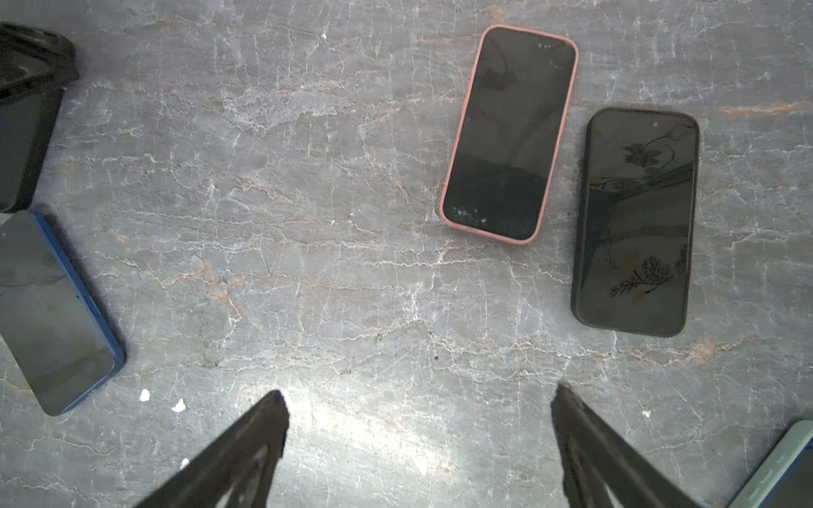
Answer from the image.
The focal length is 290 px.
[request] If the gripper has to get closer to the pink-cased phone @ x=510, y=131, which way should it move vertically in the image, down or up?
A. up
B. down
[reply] A. up
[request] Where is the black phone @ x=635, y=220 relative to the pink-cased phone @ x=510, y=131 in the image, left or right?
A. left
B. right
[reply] B. right
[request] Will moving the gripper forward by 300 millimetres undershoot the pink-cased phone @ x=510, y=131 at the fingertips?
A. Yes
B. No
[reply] B. No
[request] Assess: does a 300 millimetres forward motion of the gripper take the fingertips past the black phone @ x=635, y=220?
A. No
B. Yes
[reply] B. Yes
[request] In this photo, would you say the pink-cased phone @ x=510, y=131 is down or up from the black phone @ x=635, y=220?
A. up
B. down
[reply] A. up
